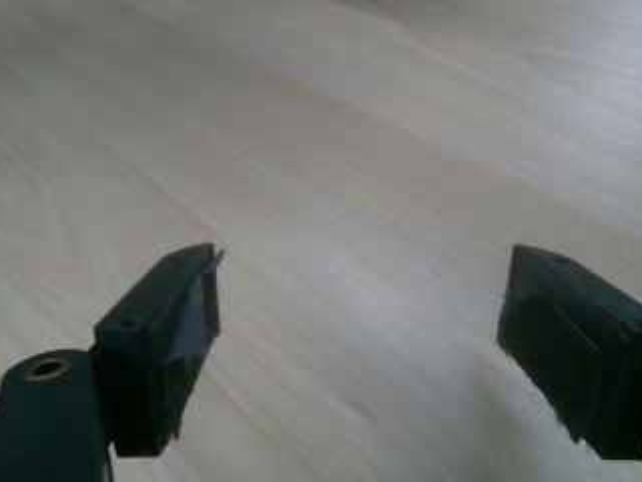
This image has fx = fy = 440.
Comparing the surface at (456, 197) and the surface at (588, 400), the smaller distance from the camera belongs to the surface at (588, 400).
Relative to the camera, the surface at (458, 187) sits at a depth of 16.0 cm.
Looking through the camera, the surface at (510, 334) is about 9.5 cm away.
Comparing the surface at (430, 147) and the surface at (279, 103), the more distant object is the surface at (279, 103).
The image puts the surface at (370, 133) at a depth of 18.2 cm.
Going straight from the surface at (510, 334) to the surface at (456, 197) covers 7.3 cm.
